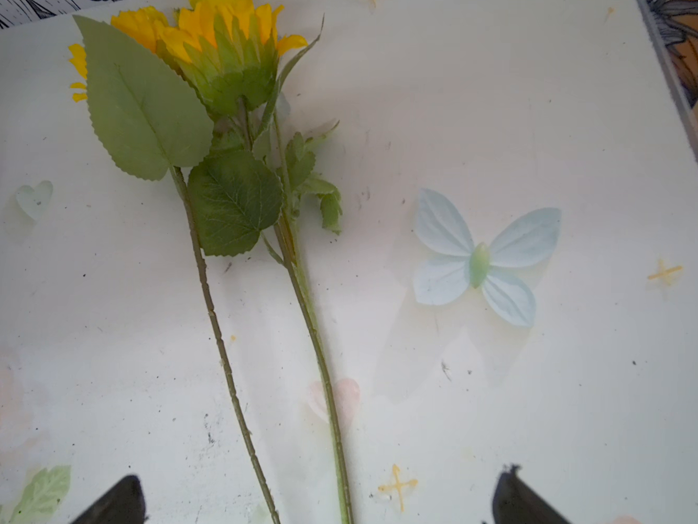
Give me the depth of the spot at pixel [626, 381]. Close to 25 centimetres.
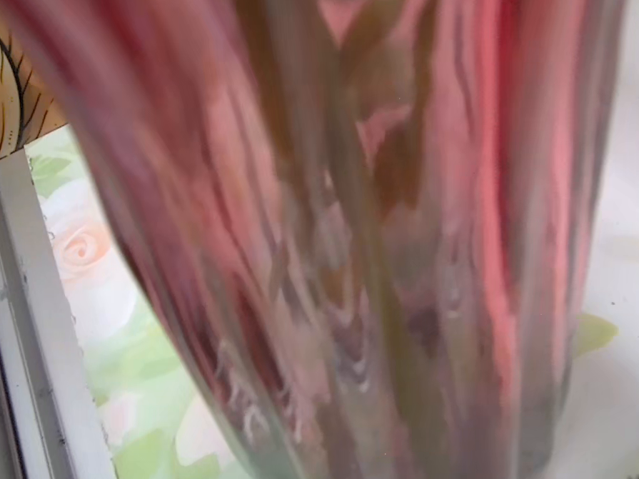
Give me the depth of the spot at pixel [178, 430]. Close to 19 centimetres.
